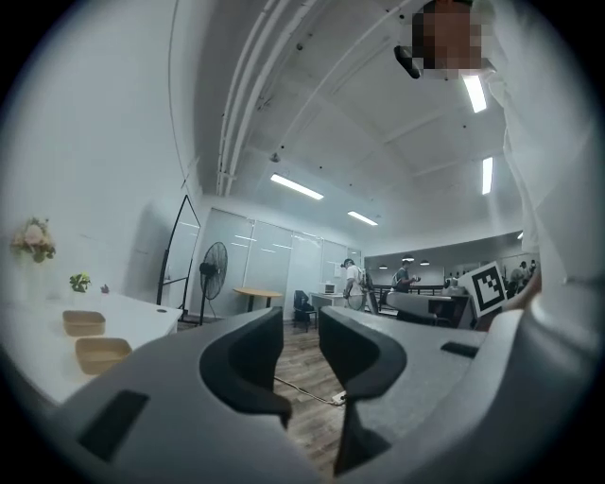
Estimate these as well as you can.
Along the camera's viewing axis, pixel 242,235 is 3.498 m out.
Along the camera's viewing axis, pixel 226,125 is 1.444 m out.
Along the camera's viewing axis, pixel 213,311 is 2.641 m out.
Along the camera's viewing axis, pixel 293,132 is 2.644 m out.
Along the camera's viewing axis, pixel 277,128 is 2.522 m out.
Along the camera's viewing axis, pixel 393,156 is 2.863 m out.
